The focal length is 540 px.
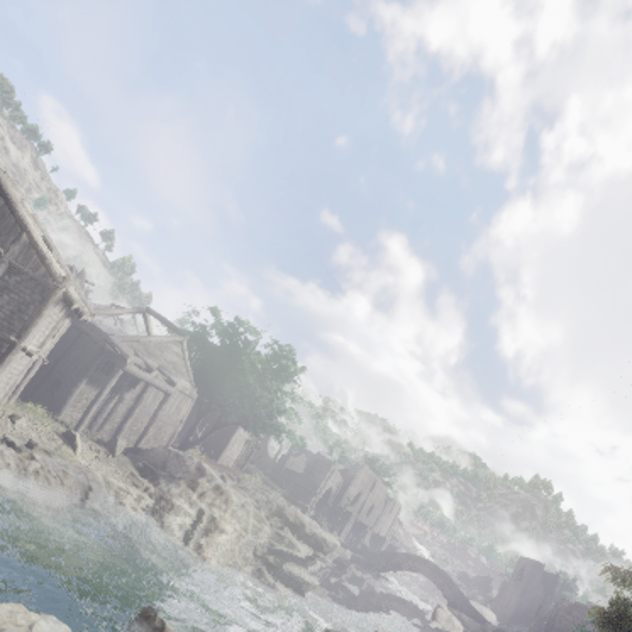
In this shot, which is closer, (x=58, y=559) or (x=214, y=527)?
(x=58, y=559)

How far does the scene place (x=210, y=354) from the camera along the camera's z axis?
1885 inches

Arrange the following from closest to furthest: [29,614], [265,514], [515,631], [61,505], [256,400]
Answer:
[29,614], [61,505], [265,514], [256,400], [515,631]

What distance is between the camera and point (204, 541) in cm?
3147

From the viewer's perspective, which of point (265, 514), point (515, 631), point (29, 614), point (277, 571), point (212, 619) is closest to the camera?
point (29, 614)

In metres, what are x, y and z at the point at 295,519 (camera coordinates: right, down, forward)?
(-1.52, 17.04, 43.98)

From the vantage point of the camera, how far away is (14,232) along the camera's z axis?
88.8 feet

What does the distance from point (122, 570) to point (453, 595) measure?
4247cm

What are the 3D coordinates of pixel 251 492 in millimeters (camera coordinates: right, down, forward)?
(-4926, 14343, 43329)

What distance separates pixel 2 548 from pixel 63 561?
2.22 meters

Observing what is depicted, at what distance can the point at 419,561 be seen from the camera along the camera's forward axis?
5476 cm

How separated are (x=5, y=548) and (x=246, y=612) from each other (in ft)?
37.1

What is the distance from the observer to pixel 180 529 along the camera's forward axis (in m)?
31.0

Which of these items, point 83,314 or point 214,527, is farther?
point 214,527

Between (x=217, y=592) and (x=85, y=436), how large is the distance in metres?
13.0

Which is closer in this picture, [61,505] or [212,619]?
[212,619]

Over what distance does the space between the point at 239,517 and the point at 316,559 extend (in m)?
12.2

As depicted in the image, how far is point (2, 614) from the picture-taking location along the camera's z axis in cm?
1045

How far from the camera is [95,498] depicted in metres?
26.4

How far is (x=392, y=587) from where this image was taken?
64420 millimetres

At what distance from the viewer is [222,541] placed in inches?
1256

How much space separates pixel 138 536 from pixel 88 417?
9.38 m

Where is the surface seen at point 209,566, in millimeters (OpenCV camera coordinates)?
(-5455, 13291, 28254)
